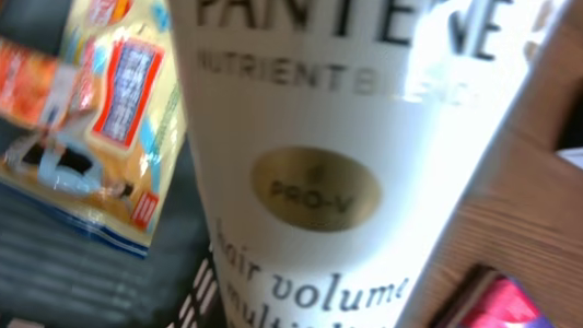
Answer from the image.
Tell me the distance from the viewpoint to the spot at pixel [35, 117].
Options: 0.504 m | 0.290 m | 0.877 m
0.290 m

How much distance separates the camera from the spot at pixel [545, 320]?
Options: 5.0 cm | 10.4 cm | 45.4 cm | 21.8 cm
45.4 cm

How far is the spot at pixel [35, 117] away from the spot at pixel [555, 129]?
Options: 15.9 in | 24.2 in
24.2 in

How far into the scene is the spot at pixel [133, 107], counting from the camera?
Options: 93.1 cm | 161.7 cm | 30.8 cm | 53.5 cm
30.8 cm

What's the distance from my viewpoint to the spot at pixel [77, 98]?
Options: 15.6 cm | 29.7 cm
29.7 cm

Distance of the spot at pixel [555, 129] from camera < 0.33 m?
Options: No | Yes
No

